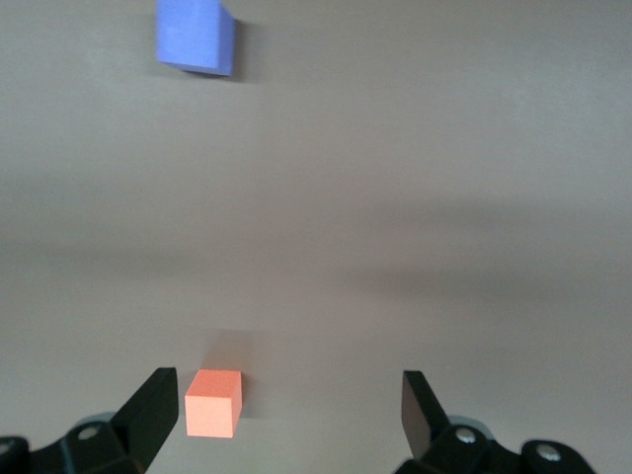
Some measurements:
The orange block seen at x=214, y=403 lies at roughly 48.8 centimetres from the camera.
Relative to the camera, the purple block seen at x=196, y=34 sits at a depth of 36.5 centimetres.
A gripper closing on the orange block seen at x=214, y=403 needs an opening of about 7.8 centimetres.
